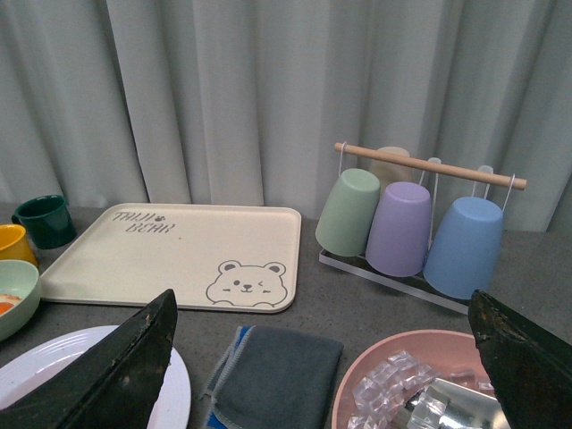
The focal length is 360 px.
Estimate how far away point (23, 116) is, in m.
0.637
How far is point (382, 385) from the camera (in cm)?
29.4
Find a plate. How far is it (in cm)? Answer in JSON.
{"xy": [45, 361], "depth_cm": 38.0}
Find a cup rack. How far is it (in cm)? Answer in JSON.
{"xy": [416, 286], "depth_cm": 49.5}
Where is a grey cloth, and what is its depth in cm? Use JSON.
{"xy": [274, 374], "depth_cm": 37.4}
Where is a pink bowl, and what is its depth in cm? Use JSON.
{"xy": [427, 348], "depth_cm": 32.4}
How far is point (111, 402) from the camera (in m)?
0.070
